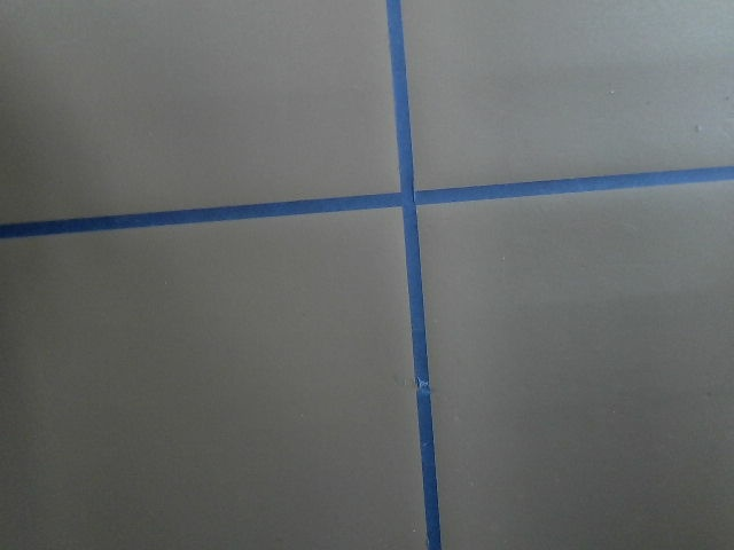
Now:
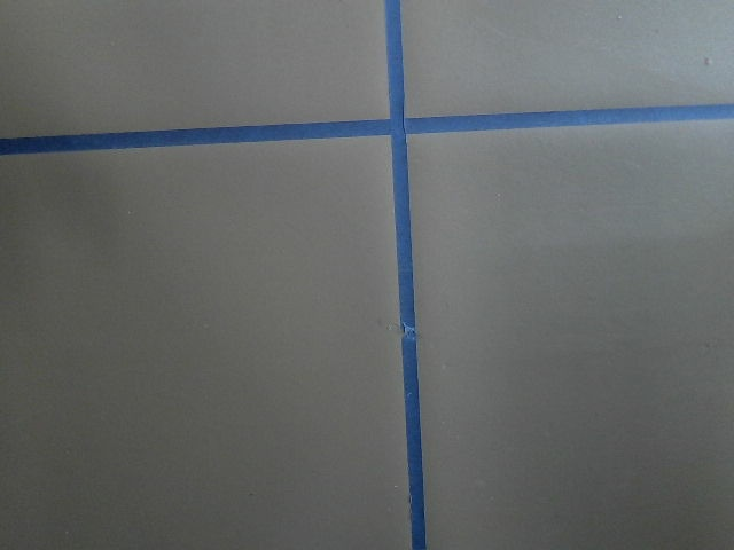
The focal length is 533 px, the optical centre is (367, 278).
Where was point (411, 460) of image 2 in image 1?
[428, 506]
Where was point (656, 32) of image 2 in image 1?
[647, 104]
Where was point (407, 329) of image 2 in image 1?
[422, 384]
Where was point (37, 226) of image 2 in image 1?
[84, 297]
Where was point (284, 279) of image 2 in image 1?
[307, 339]
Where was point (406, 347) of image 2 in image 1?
[421, 401]
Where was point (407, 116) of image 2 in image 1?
[417, 189]
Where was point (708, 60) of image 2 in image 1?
[698, 127]
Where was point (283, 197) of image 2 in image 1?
[305, 266]
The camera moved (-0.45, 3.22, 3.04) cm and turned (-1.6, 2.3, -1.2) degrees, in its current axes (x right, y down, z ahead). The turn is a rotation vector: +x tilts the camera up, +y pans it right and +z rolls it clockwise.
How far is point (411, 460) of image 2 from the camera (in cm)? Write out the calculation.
In image 1: (428, 506)
Lens distortion: small
With the camera's turn undone = (428, 506) rotated by (1.6, -2.3, 1.2) degrees = (401, 489)
Shift in y = 489 - 460 = 29 px
Pixels from centre = 489 - 278 = 211 px
Depth = (focal length × move down - pixels from centre × move ahead) / shift = (533 × 3.22 - 211 × 3.04) / 29 = (1716.26 - 641.44) / 29 = 1074.82 / 29 = 37.1 cm
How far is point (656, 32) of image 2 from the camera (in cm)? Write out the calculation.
In image 1: (647, 104)
Lens distortion: small
With the camera's turn undone = (647, 104) rotated by (1.6, -2.3, 1.2) degrees = (626, 97)
Shift in y = 97 - 32 = 65 px
Pixels from centre = 97 - 278 = -181 px
Depth = (focal length × move down - pixels from centre × move ahead) / shift = (533 × 3.22 - (-181) × 3.04) / 65 = (1716.26 - (-550.24)) / 65 = 2266.5 / 65 = 34.9 cm
